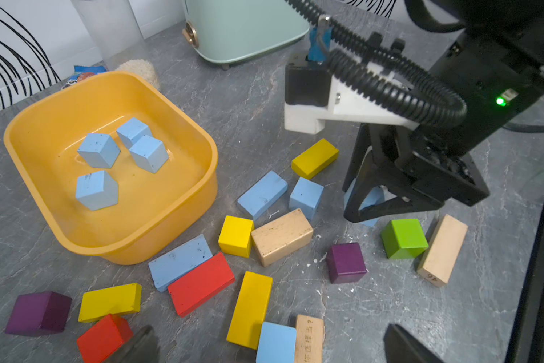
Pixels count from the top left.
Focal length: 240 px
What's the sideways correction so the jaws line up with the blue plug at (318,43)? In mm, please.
Should be 30 mm right.
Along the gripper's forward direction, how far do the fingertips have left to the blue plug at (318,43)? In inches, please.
Something like 4.3 in.
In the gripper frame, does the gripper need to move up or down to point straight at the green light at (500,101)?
The gripper should go up.
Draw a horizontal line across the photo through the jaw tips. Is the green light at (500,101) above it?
Yes.
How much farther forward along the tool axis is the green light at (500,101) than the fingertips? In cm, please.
Close to 8.1 cm.
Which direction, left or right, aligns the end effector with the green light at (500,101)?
Right, judging by the image.
